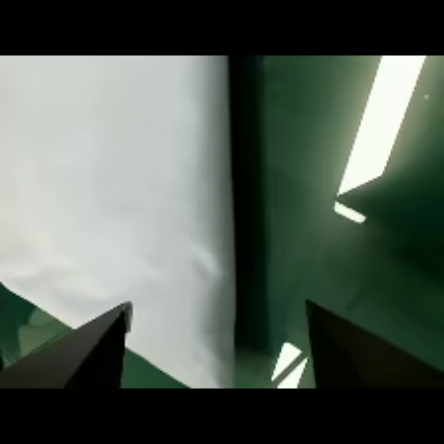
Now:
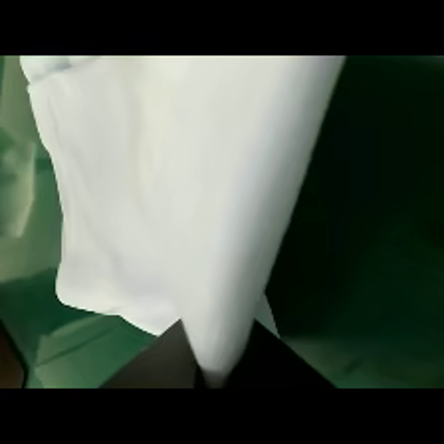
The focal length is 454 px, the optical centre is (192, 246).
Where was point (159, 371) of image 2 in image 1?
on the gripper
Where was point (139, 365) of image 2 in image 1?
on the gripper
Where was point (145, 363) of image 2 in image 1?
on the gripper
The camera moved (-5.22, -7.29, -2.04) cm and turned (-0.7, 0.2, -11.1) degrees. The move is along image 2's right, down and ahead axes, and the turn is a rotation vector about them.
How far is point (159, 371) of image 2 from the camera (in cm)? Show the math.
Same point in image 1: it moves with the camera, so can't triangulate
Depth by eye ≈ 11.2 cm
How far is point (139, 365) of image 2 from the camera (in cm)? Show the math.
Same point in image 1: it moves with the camera, so can't triangulate
Depth by eye ≈ 11.7 cm
